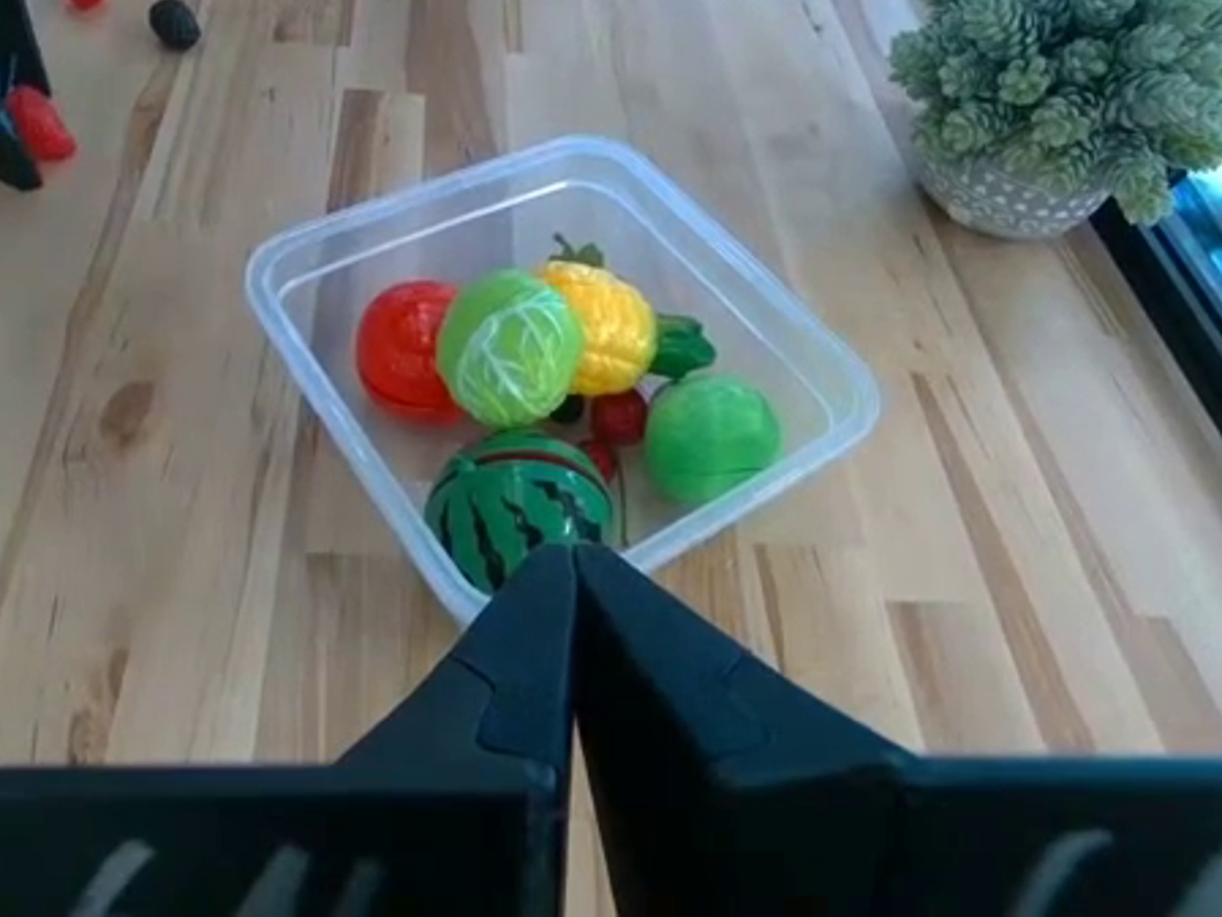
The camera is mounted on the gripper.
- What's the depth of the red fruit at column 621, row 409 in this frame?
- around 36.0 cm
- Looking at the picture, what's the actual width of the striped melon ball at column 513, row 330?
- around 4.7 cm
- Depth estimate for the striped melon ball at column 513, row 330, please.
- around 28.4 cm
